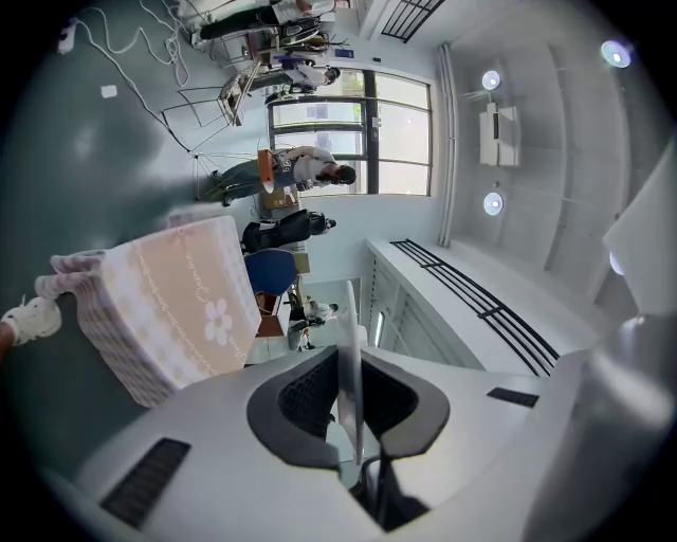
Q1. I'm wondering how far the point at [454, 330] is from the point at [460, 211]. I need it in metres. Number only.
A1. 4.06

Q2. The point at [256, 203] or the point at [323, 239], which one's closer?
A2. point at [256, 203]

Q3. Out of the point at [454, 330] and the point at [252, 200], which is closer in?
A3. point at [454, 330]

